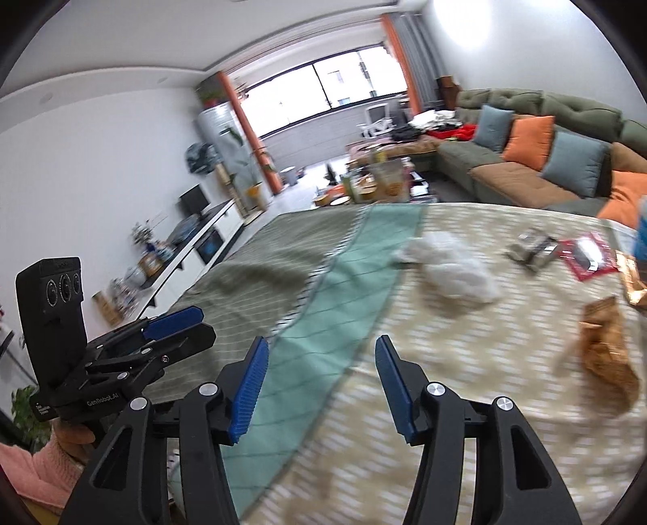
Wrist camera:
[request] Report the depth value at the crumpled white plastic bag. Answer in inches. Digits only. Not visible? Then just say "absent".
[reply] 8.1
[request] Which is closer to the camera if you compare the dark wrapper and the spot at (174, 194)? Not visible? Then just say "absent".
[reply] dark wrapper
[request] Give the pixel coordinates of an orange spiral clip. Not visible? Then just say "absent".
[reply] absent
